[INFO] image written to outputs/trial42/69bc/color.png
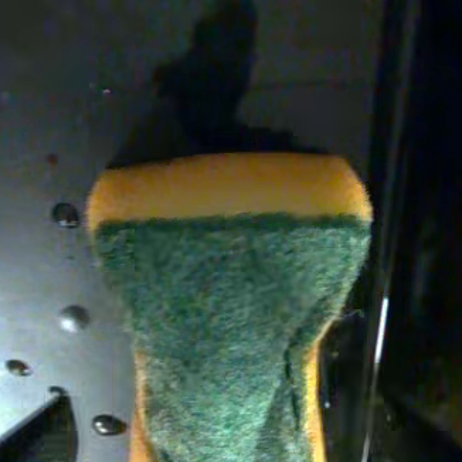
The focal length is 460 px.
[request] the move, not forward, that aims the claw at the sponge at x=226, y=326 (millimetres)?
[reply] Right by 1 mm and up by 21 mm.
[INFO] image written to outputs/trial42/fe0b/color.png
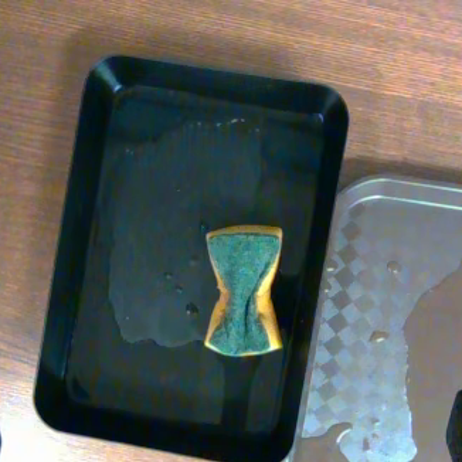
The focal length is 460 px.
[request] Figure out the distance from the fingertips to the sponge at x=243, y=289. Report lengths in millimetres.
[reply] About 235 mm.
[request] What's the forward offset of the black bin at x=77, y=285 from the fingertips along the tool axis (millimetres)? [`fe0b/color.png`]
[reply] About 240 mm.
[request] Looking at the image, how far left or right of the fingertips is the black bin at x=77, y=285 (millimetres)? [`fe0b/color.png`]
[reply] Left by 116 mm.
